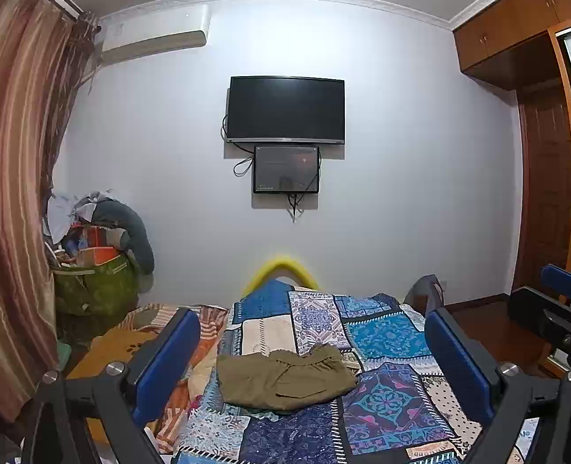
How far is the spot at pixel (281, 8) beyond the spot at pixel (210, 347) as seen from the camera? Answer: 0.55 m
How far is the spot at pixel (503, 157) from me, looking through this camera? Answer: 1.77 m
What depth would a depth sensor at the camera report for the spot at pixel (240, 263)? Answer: 1.76 m
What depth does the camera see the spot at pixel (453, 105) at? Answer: 1.68 m
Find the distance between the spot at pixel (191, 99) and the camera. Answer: 1.58 m
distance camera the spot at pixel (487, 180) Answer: 1.79 m
